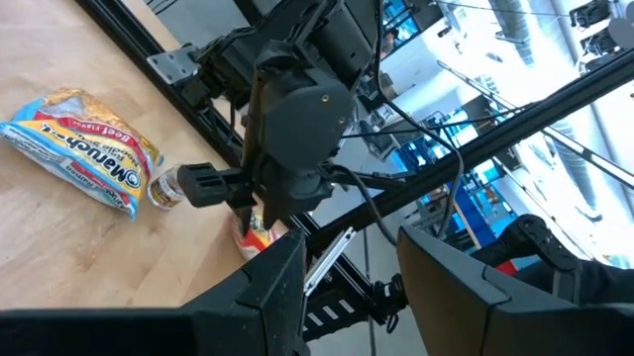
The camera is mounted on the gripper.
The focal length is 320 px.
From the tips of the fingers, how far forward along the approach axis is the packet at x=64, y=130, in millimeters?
~204 mm
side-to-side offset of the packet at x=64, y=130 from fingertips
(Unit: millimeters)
253 mm to the left
